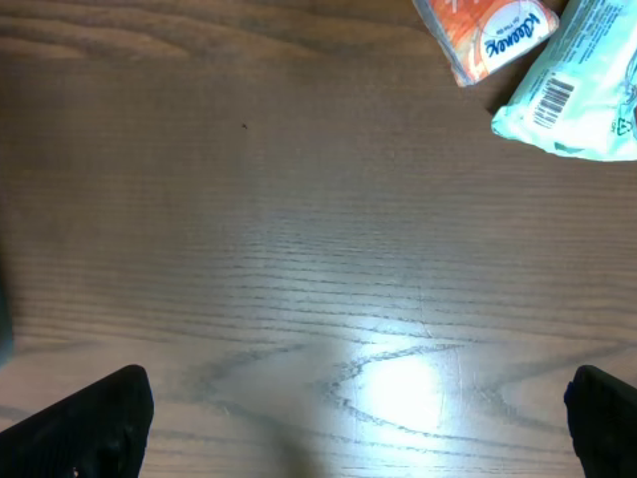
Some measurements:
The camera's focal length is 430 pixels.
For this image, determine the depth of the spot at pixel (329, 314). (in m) 0.284 m
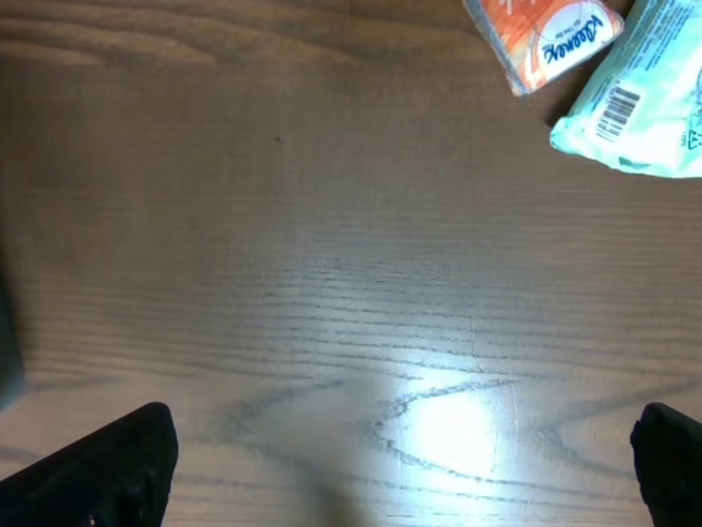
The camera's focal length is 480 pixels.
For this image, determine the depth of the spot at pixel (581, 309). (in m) 0.264 m
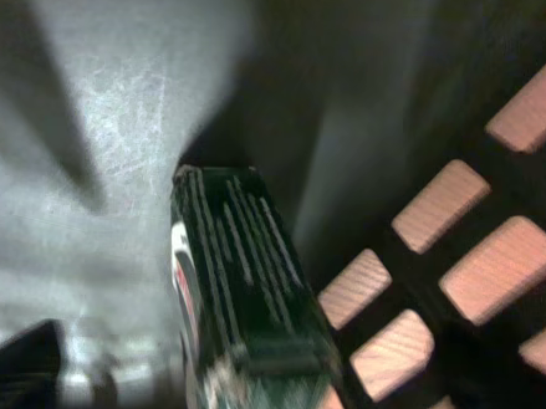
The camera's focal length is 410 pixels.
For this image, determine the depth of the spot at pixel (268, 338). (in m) 0.073 m
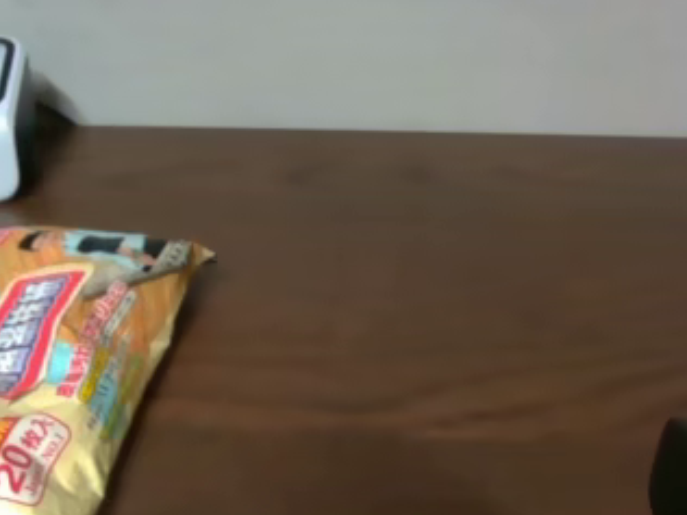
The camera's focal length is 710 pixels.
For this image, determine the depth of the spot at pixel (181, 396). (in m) 0.332 m
